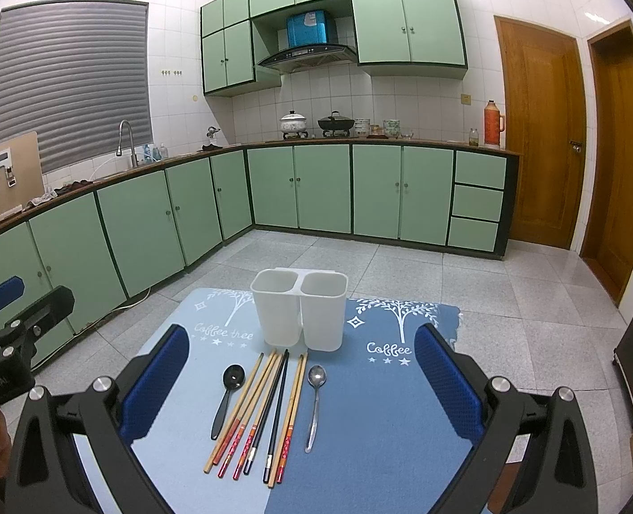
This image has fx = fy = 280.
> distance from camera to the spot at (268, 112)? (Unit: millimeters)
about 2473 mm
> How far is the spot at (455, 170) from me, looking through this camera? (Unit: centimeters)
about 158.3 cm
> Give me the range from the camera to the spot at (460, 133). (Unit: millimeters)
about 1878 mm
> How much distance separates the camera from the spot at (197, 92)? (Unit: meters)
about 2.114 m
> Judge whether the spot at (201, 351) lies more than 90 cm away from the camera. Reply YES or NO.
NO
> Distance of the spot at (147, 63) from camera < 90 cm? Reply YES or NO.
NO
